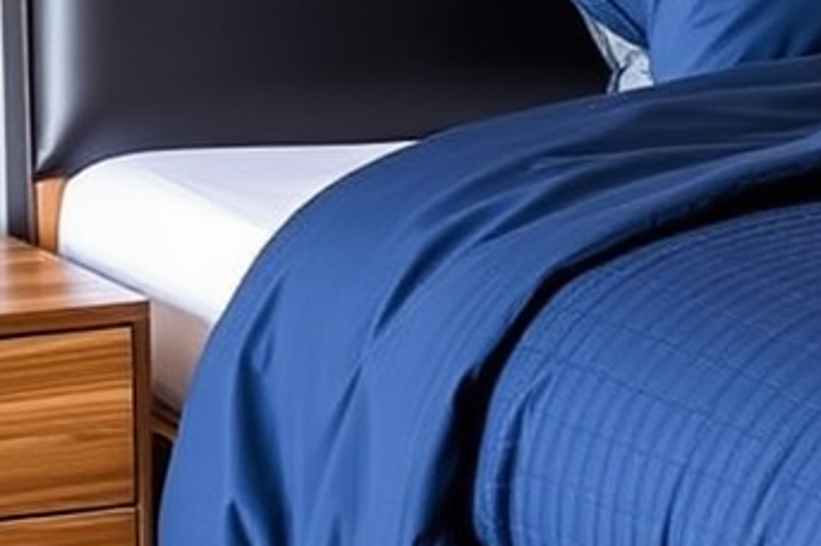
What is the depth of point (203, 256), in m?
3.871
